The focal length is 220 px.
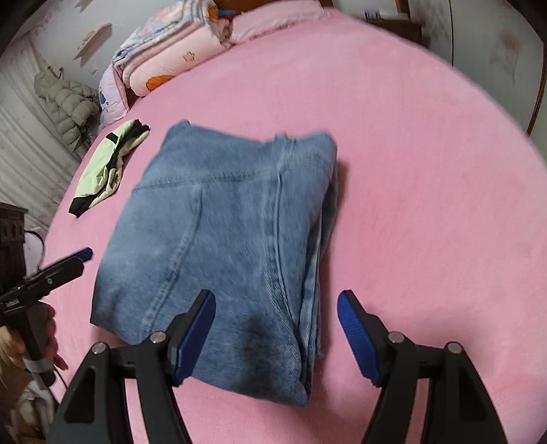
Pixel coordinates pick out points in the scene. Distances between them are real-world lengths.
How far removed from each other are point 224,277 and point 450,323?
19.5cm

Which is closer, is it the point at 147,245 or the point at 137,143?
the point at 147,245

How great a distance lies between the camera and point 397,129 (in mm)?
250

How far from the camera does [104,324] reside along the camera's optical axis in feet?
0.581

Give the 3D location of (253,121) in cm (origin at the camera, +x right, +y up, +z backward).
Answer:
(-3.7, 18.6, -37.6)

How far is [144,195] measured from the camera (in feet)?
0.806

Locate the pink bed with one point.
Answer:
(437, 174)

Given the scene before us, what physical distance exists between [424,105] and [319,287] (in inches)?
13.28

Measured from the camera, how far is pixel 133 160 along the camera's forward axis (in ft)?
1.633

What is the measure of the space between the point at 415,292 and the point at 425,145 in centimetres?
19.0

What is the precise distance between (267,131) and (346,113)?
13.2 centimetres

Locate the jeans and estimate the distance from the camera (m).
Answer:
[225, 246], 0.186 m

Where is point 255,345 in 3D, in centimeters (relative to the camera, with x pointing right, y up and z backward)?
(-1.3, -8.8, -13.8)

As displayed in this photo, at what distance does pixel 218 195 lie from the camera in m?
0.212

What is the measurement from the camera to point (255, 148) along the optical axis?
0.784ft

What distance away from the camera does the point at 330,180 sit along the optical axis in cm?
19.6

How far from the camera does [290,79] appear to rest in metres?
0.432

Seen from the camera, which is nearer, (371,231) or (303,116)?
(371,231)

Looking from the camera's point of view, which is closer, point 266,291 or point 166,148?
point 266,291

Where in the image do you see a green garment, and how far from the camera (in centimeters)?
[106,167], 44.4 centimeters
